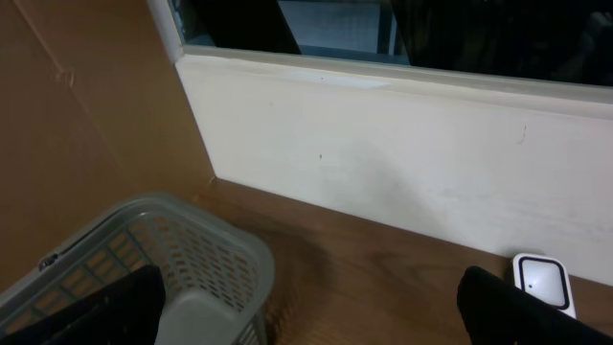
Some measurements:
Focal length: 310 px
The estimated depth of the spot at pixel (125, 37) from the camera is 58 cm.
The distance from the camera to the spot at pixel (486, 107) comes out to 49 cm.
Of the two, the spot at pixel (15, 227) and the spot at pixel (427, 197), the one nearest the camera is the spot at pixel (15, 227).
The depth of the spot at pixel (517, 289) is 7 cm.
Looking through the camera, the spot at pixel (237, 183) is about 92 cm away.
Along the camera's viewing axis, the spot at pixel (342, 176) is 73 cm out.
The vector from the spot at pixel (517, 289) to the spot at pixel (486, 107) has a length of 49 cm.
